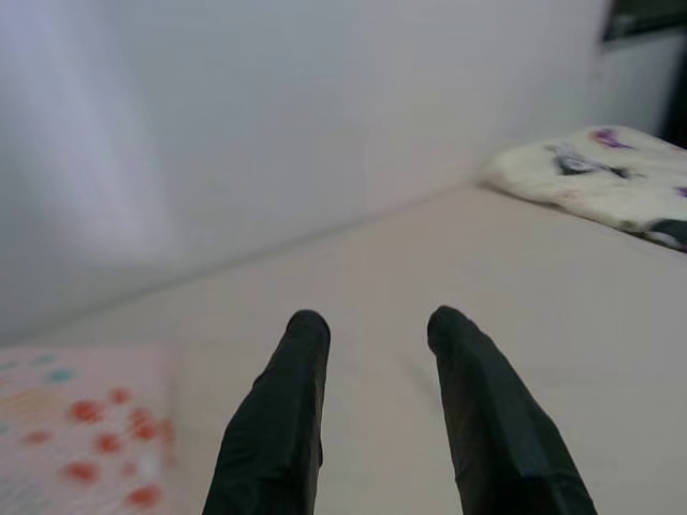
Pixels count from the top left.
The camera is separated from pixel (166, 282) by 88 centimetres.
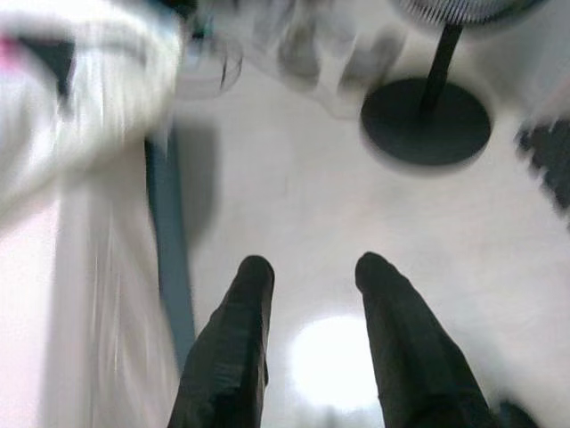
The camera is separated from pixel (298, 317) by 76 centimetres.
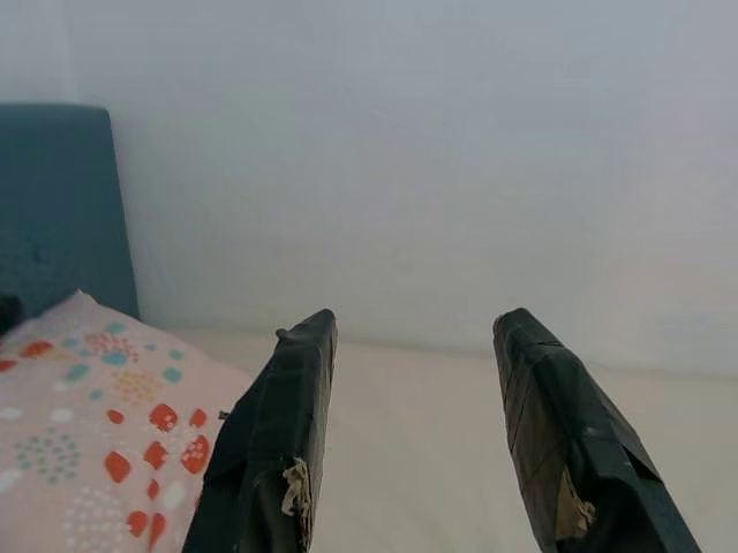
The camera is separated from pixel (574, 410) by 7 centimetres.
